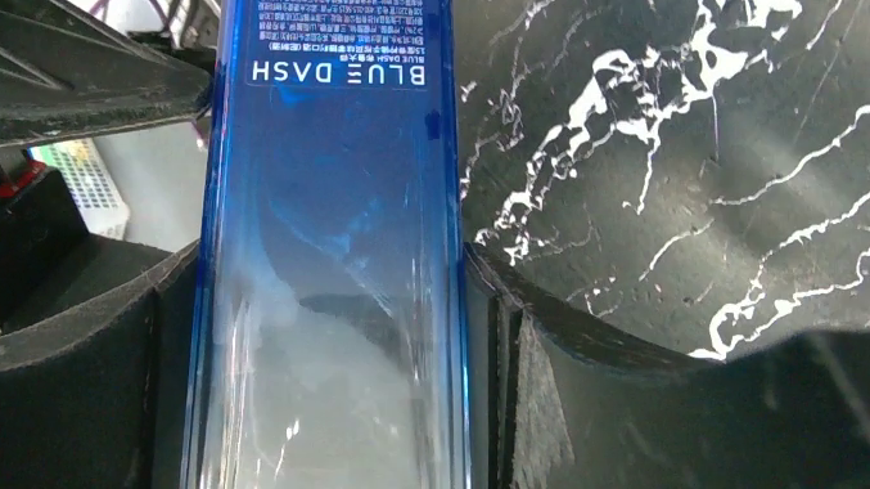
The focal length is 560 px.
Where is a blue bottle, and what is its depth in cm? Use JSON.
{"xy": [330, 398], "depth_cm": 11.4}
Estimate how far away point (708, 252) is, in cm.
29.0
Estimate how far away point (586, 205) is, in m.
0.33
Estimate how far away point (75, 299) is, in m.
0.21
